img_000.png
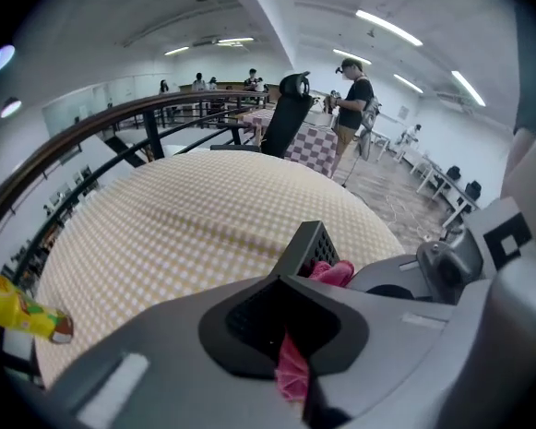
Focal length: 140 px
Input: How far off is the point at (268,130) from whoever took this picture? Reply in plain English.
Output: The distance between the lens and the point at (268,130) is 102.4 centimetres.
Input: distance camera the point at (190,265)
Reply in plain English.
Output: The camera is separated from the point at (190,265) by 24.8 centimetres.
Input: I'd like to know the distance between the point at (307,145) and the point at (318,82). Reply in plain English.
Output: The point at (307,145) and the point at (318,82) sit about 605.4 centimetres from each other.
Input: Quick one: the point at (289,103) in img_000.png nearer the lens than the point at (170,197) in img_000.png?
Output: No
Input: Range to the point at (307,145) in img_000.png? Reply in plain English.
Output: The point at (307,145) in img_000.png appears at a camera distance of 137.4 centimetres.
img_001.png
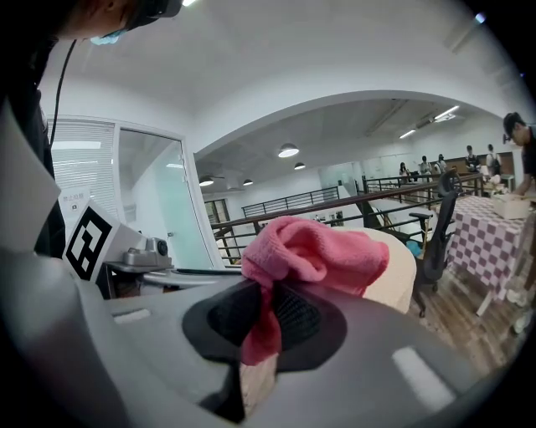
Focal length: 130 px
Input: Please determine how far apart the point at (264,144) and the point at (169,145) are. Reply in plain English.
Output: The 3D distance between the point at (264,144) and the point at (169,145) comes to 441.0 centimetres.
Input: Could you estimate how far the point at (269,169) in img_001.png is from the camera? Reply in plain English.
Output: The depth at the point at (269,169) in img_001.png is 730.9 centimetres.
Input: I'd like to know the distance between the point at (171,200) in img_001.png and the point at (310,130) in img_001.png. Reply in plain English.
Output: The direct distance between the point at (171,200) in img_001.png and the point at (310,130) in img_001.png works out to 585.5 centimetres.
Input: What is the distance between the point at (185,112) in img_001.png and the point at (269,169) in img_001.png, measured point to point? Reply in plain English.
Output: The direct distance between the point at (185,112) in img_001.png and the point at (269,169) in img_001.png works out to 586.1 centimetres.
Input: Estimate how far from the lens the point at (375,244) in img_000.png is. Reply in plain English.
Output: The image puts the point at (375,244) in img_000.png at a depth of 31.8 centimetres.
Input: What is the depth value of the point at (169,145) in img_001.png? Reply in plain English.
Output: The point at (169,145) in img_001.png has a depth from the camera of 167.6 centimetres.
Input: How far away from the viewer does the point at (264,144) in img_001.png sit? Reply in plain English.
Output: Measured from the camera, the point at (264,144) in img_001.png is 531.0 centimetres away.
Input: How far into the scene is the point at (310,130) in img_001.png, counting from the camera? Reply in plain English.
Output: From where the picture was taken, the point at (310,130) in img_001.png is about 493.8 centimetres away.
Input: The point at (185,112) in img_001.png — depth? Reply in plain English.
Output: Relative to the camera, the point at (185,112) in img_001.png sits at a depth of 171.6 centimetres.
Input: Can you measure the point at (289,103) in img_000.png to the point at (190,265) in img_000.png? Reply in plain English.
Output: Between the point at (289,103) in img_000.png and the point at (190,265) in img_000.png, the distance is 102.0 centimetres.
